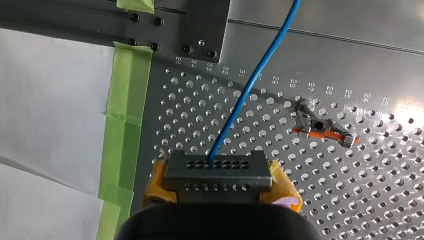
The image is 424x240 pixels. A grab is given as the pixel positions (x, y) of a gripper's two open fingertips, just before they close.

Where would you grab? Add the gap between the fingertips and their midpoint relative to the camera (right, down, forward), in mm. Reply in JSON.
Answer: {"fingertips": [[312, 146], [321, 106]], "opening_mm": 29, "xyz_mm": [74, -1, 216]}

